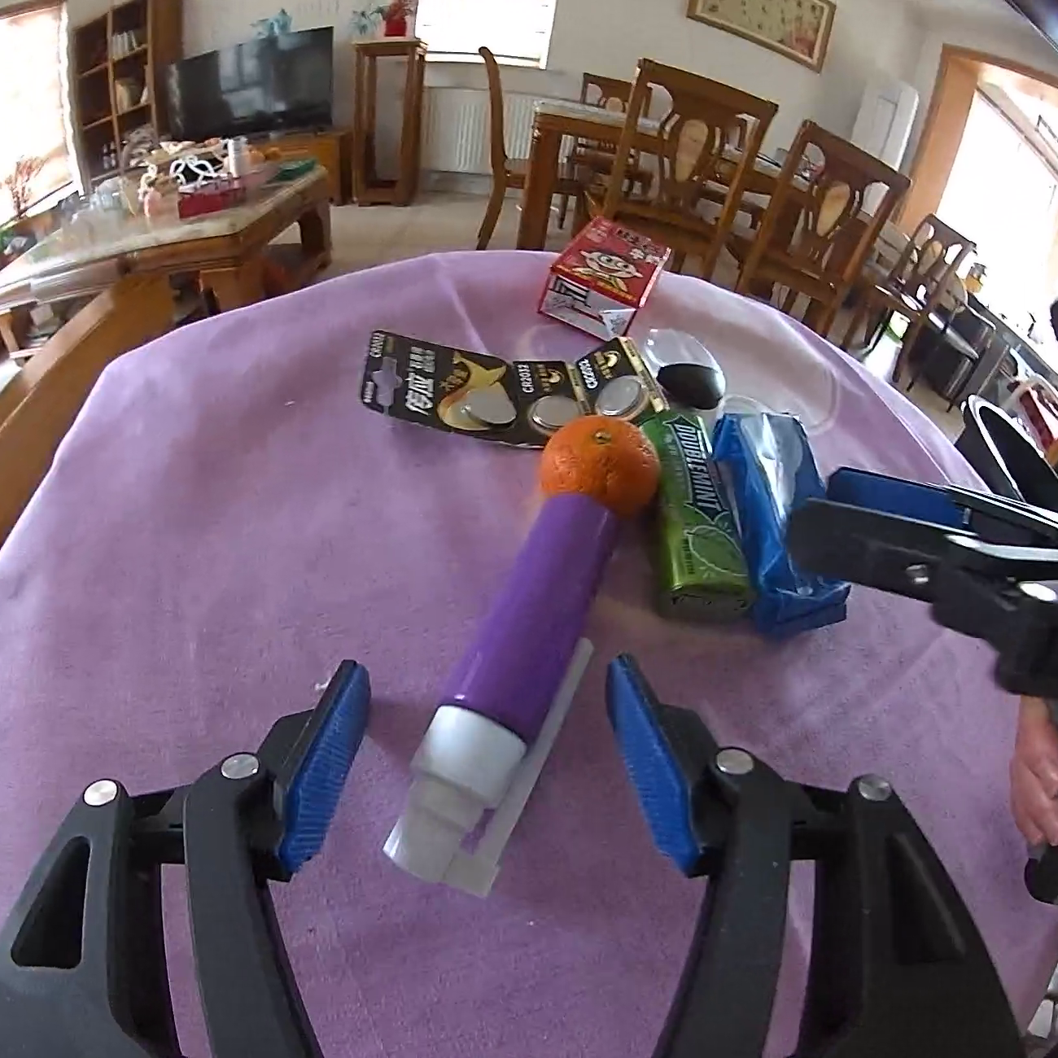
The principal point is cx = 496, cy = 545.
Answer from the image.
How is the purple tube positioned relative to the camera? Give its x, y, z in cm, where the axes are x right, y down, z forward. (1.4, 1.1, 12.3)
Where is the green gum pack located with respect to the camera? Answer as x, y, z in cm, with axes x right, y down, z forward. (6.3, -0.6, 13.9)
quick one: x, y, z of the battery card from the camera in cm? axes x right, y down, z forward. (0.2, -6.0, 19.1)
